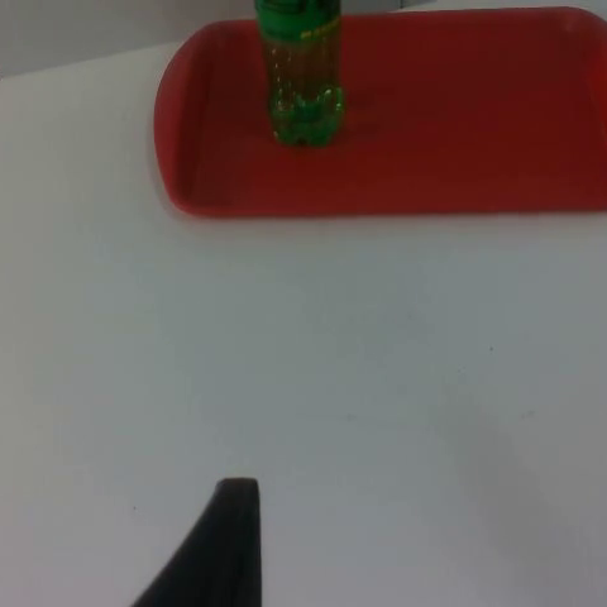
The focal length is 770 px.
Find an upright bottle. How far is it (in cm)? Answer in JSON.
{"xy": [301, 77], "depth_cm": 56.8}
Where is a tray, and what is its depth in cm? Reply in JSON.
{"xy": [478, 163], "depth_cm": 58.6}
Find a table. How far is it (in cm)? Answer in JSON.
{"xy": [61, 315], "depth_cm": 52.8}
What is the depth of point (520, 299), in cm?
50.5
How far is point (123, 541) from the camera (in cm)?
42.0
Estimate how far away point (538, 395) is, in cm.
45.8
